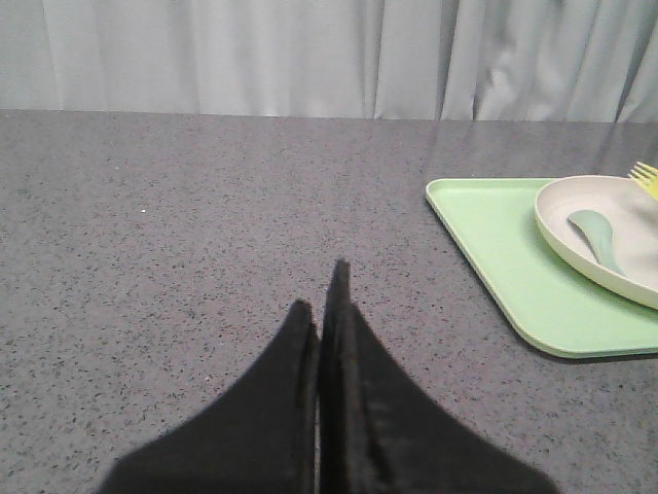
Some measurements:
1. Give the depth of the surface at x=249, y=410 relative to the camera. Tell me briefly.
Roughly 0.070 m from the viewpoint.
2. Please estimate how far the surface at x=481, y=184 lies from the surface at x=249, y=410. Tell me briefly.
About 0.544 m.
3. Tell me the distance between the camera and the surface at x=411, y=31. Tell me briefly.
Estimated at 0.717 m.
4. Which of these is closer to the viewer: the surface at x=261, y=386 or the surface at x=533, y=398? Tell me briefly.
The surface at x=261, y=386, it seems.
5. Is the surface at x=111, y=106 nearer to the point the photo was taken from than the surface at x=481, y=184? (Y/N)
N
